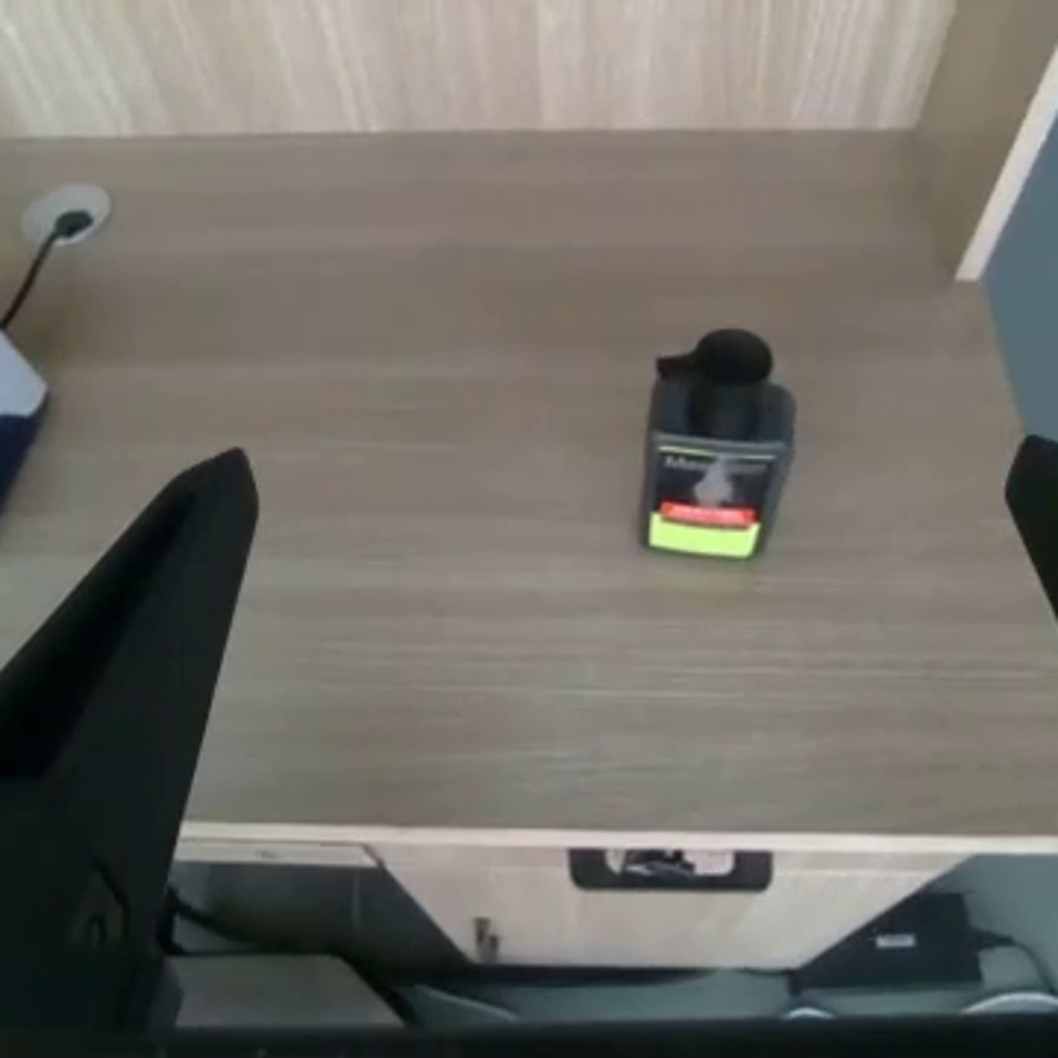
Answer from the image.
1. In the real world, how wide is the small black container?
A gripper closing on the small black container needs an opening of about 2.3 inches.
